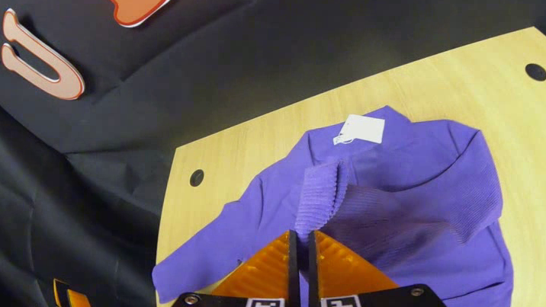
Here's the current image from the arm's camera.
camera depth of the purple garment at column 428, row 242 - 24.5 centimeters
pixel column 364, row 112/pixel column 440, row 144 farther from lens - pixel column 364, row 112
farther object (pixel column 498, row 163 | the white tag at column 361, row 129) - the white tag at column 361, row 129
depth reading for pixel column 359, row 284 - 8.5 centimeters
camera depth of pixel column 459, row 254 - 23.3 centimeters
